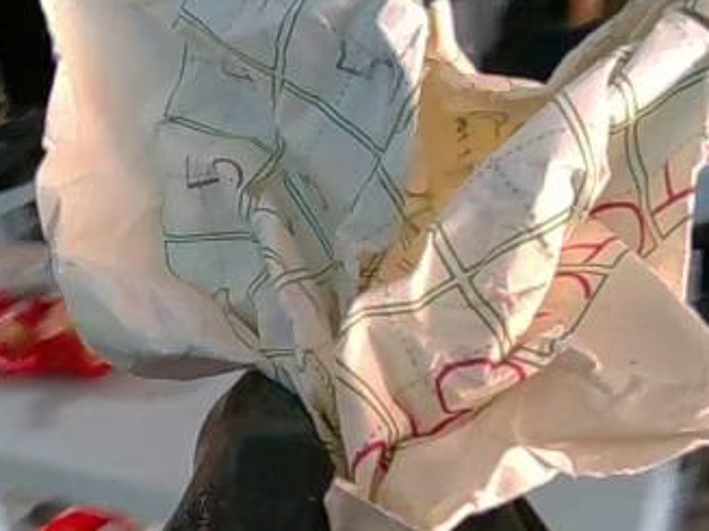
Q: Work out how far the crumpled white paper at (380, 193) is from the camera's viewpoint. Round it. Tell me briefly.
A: From the viewpoint of this photo, the crumpled white paper at (380, 193) is 9 centimeters away.
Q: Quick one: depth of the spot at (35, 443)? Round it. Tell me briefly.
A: Seen from the camera, the spot at (35, 443) lies at a depth of 80 centimeters.
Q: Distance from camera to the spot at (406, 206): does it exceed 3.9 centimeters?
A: Yes
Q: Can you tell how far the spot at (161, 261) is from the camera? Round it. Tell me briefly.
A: The spot at (161, 261) has a depth from the camera of 12 centimeters.
